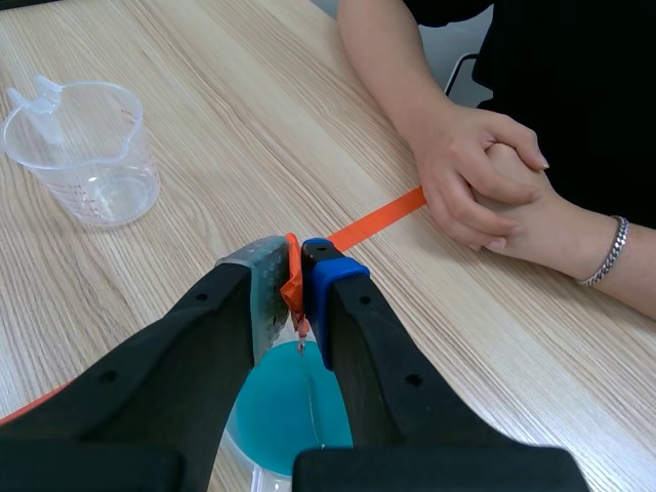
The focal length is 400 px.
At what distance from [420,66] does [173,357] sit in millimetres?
424

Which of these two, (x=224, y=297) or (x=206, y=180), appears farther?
(x=206, y=180)

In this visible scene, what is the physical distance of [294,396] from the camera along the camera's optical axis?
0.26 meters

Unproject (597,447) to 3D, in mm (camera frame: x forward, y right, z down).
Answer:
(281, 187, 144)

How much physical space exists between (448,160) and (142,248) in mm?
266

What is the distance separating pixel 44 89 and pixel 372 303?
346 millimetres

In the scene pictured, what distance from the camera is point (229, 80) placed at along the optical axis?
465 millimetres

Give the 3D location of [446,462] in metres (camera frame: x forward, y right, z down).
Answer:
(0.044, 0.012, 0.024)

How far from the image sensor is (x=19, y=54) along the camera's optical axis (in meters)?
0.45

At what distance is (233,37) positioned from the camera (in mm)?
515

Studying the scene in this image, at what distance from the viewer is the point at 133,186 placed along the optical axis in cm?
30.6

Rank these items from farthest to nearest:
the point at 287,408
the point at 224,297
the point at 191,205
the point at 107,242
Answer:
the point at 191,205 > the point at 107,242 > the point at 287,408 > the point at 224,297

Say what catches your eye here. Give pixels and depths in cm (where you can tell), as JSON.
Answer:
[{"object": "short red string", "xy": [293, 291]}, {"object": "empty cup", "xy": [90, 151], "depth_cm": 34.7}]

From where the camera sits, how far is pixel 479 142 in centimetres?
33.5

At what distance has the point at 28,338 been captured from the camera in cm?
28.3

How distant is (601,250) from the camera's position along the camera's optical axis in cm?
31.5

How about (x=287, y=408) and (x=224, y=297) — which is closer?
(x=224, y=297)

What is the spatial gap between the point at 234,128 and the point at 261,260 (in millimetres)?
351
